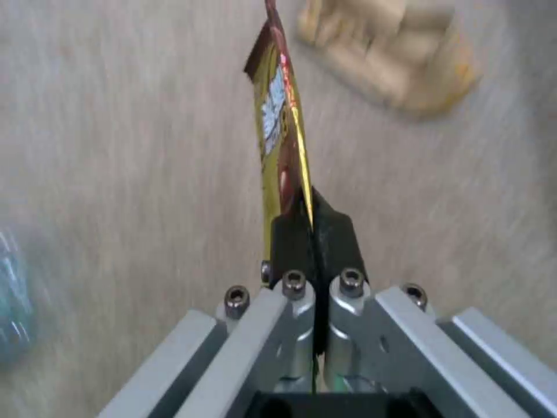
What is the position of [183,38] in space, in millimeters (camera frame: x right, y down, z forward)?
(-109, -146, 319)

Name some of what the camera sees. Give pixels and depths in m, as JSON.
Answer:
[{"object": "brown-gold wrapper", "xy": [280, 130], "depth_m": 0.152}]

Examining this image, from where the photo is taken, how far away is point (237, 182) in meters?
0.258

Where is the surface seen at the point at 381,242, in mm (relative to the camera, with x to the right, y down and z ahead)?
(90, 22, 247)

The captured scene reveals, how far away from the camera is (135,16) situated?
12.84 inches

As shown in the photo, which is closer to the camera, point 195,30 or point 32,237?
point 32,237

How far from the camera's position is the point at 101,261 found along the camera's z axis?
224mm

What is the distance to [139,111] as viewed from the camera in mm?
278

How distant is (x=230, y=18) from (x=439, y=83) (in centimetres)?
23.8

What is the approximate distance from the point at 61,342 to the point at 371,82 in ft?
1.036

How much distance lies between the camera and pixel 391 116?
30.0cm

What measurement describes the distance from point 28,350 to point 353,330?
0.763ft

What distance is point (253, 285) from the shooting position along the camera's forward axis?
22.5cm

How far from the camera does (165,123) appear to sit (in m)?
0.275

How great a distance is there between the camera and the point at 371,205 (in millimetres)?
260

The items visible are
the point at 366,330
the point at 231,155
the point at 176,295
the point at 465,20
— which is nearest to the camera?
the point at 366,330

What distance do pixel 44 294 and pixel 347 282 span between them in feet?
0.772

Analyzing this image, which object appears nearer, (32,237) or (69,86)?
(32,237)
